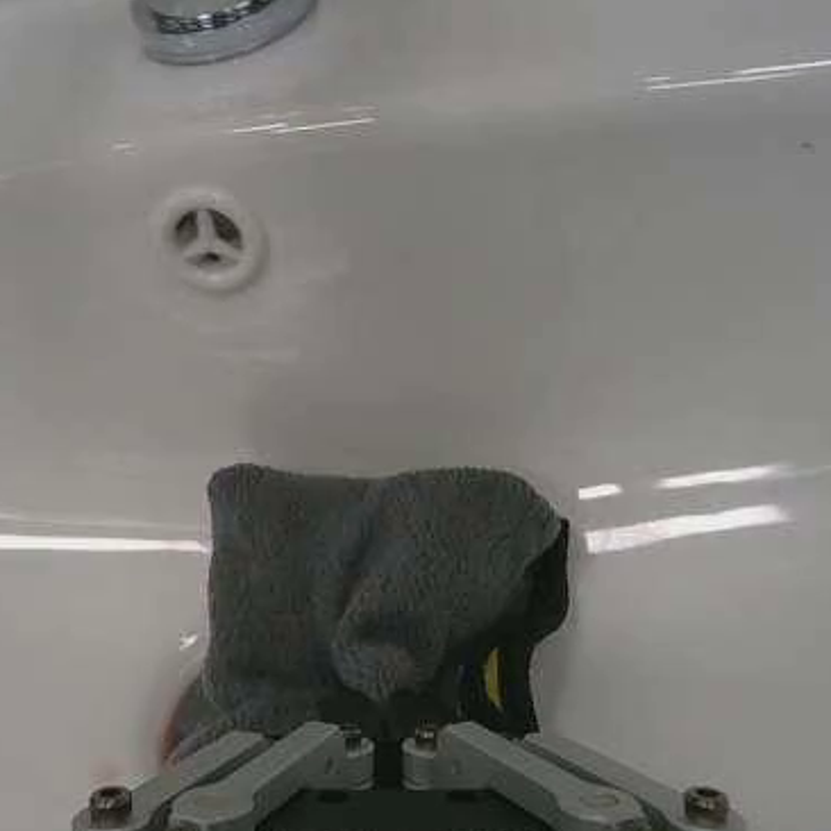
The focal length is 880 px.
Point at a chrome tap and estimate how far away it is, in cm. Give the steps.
Position in the image: (219, 3)
Endpoints: (132, 11), (309, 11)
Size in pixels = 309 - 132 = 177 px
True size: about 4.6 cm
Depth = focal length * true size / size in pixels = 880 * 4.6 / 177 = 22.9 cm
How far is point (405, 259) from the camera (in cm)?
21.1
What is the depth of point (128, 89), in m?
0.227
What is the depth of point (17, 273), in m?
0.234
